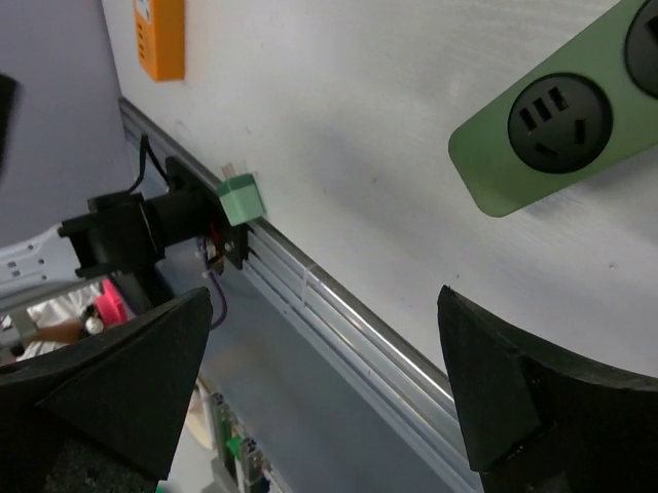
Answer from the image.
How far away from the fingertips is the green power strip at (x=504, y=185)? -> The gap is 9.3cm.
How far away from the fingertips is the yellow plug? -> The gap is 37.6cm.
